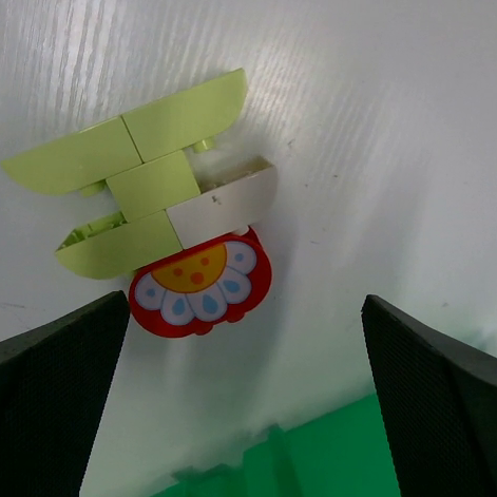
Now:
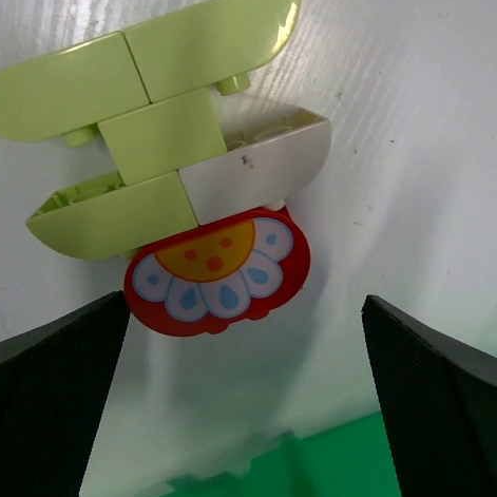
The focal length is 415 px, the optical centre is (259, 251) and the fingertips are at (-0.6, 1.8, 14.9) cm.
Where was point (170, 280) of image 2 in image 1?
[163, 292]
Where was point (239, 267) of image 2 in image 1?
[216, 280]
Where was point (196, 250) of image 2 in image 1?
[182, 268]
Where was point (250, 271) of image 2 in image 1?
[224, 283]
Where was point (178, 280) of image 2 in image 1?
[170, 292]
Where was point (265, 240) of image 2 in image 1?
[234, 258]
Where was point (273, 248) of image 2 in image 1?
[241, 264]
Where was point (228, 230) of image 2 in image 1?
[206, 252]
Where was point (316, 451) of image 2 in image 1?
[298, 442]
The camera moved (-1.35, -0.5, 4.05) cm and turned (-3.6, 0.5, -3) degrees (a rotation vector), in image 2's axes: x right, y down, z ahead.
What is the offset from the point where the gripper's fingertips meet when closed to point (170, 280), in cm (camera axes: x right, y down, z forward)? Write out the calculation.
In image 1: (163, 292)
Lens distortion: small
Corrected for the turn = (163, 292) rotated by (3.6, -0.5, 3) degrees = (158, 261)
Shift in y = 261 - 280 = -19 px
Pixels from centre = 261 - 251 = 10 px
Depth = (focal length * move down - pixels from centre * move ahead) / shift = (415 * (-0.5) - 10 * 4.05) / (-19) = (-207.5 - 40.5) / (-19) = -248 / (-19) = 13.1 cm
Right of the camera = (x - centre x) * depth / focal length = (170 - 259) * 13.1 / 415 = -2.8 cm
Down from the camera = (y - centre y) * depth / focal length = (280 - 251) * 13.1 / 415 = 0.9 cm
Offset = (right, down, depth) - fingertips = (-2.8, 0.9, 13.1) - (-0.6, 1.8, 14.9) = (-2.2, -0.9, -1.8) cm
Would closing now pinch that exact spot? no
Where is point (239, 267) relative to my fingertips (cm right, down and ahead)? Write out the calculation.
In image 1: (216, 280)
Lens distortion: small
Corrected for the turn = (216, 280) rotated by (3.6, -0.5, 3) degrees = (212, 252)
Shift in x = 212 - 239 = -27 px
Pixels from centre = 212 - 259 = -47 px
Depth = (focal length * move right - pixels from centre * move ahead) / shift = (415 * (-1.35) - (-47) * 4.05) / (-27) = (-560.25 - (-190.35)) / (-27) = -369.9 / (-27) = 13.7 cm
Right of the camera = (x - centre x) * depth / focal length = (239 - 259) * 13.7 / 415 = -0.7 cm
Down from the camera = (y - centre y) * depth / focal length = (267 - 251) * 13.7 / 415 = 0.5 cm
Offset = (right, down, depth) - fingertips = (-0.7, 0.5, 13.7) - (-0.6, 1.8, 14.9) = (-0.1, -1.3, -1.2) cm
Would closing now pinch that exact spot? maybe
